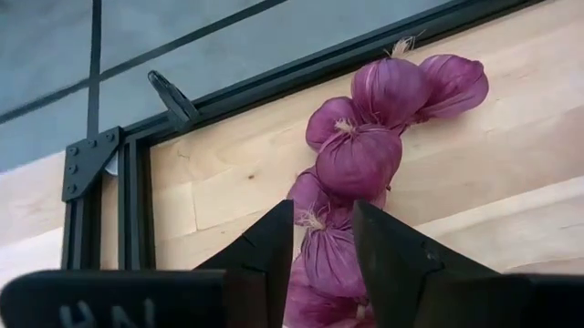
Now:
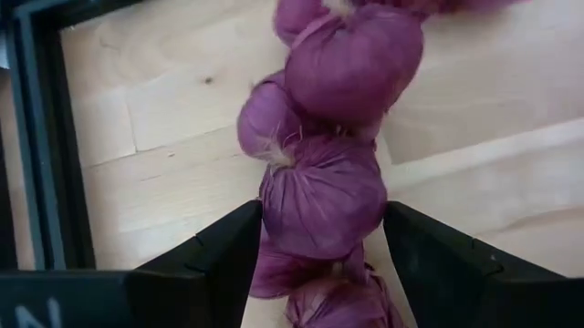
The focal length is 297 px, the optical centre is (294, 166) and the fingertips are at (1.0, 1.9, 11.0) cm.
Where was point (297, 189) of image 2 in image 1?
[327, 244]
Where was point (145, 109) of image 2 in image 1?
[205, 199]
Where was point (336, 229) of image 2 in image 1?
[353, 273]
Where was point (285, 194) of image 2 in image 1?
[318, 248]
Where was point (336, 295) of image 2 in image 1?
out of view
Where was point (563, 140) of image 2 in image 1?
[518, 208]
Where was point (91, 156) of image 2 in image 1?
[163, 234]
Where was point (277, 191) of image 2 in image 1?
[313, 246]
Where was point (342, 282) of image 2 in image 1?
[363, 321]
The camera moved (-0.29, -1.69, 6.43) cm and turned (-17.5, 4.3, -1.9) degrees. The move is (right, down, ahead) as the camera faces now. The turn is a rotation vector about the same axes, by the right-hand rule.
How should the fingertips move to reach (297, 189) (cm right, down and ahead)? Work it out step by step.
Match in image 1: (327, 244)
Lens distortion: small
Without the rotation = (327, 244) rotated by (17.5, -4.3, 1.9) degrees = (303, 152)
Parallax in y = 152 - 189 = -37 px
Pixels from centre = 152 - 166 = -14 px
Depth = (focal length * move down - pixels from centre * move ahead) / parallax = (297 * (-1.69) - (-14) * 6.43) / (-37) = (-501.93 - (-90.02)) / (-37) = -411.91 / (-37) = 11.1 cm
Right of the camera = (x - centre x) * depth / focal length = (297 - 294) * 11.1 / 297 = 0.1 cm
Down from the camera = (y - centre y) * depth / focal length = (189 - 166) * 11.1 / 297 = 0.9 cm
From the fingertips = (right, down, depth) - fingertips = (0.1, 0.9, 11.1) - (1.0, 1.9, 11.0) = (-0.9, -1.0, 0.1) cm
Would the fingertips close on that exact spot? yes
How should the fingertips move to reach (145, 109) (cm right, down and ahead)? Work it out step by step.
Match in image 1: (205, 199)
Lens distortion: small
Without the rotation = (205, 199) rotated by (17.5, -4.3, 1.9) degrees = (179, 104)
Parallax in x = 179 - 145 = 34 px
Pixels from centre = 179 - 294 = -115 px
Depth = (focal length * move right - pixels from centre * move ahead) / parallax = (297 * (-0.29) - (-115) * 6.43) / 34 = (-86.13 - (-739.45)) / 34 = 653.32 / 34 = 19.2 cm
Right of the camera = (x - centre x) * depth / focal length = (145 - 294) * 19.2 / 297 = -9.6 cm
Down from the camera = (y - centre y) * depth / focal length = (109 - 166) * 19.2 / 297 = -3.7 cm
From the fingertips = (right, down, depth) - fingertips = (-9.6, -3.7, 19.2) - (1.0, 1.9, 11.0) = (-10.6, -5.6, 8.2) cm
Would the fingertips close on that exact spot? no
